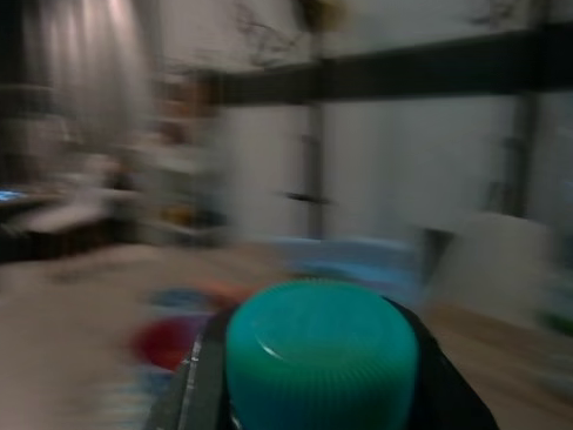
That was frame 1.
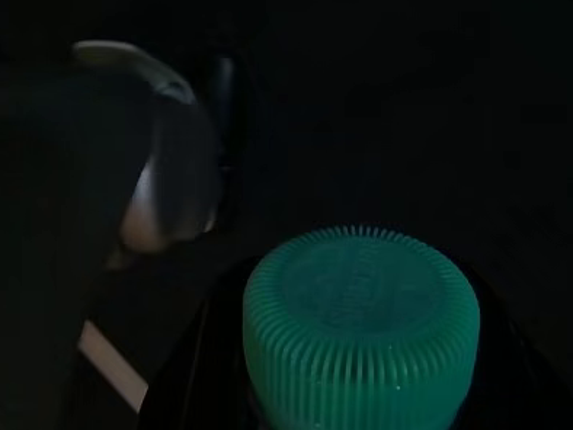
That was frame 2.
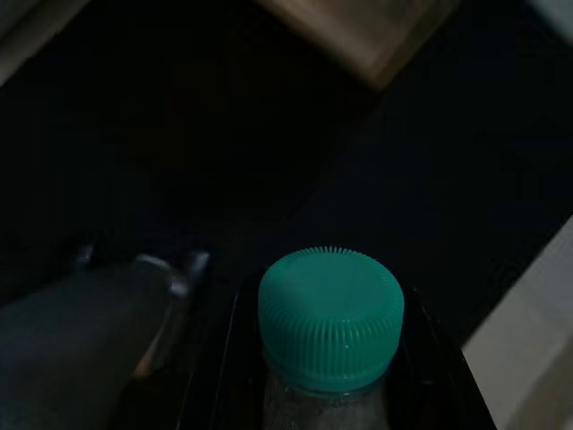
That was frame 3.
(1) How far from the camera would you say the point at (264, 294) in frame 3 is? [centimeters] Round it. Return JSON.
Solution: {"answer_cm": 7}
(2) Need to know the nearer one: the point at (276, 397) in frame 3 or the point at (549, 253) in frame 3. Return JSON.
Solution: {"answer": "point at (276, 397) in frame 3"}
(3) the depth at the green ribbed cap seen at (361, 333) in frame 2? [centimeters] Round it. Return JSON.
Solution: {"answer_cm": 6}
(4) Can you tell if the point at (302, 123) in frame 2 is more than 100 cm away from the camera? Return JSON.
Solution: {"answer": false}
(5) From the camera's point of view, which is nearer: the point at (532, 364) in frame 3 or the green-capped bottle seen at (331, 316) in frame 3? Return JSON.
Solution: {"answer": "green-capped bottle seen at (331, 316) in frame 3"}
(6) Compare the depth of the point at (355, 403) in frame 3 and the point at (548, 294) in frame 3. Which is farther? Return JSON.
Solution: {"answer": "point at (548, 294) in frame 3"}
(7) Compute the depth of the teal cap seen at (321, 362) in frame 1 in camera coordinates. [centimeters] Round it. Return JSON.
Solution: {"answer_cm": 6}
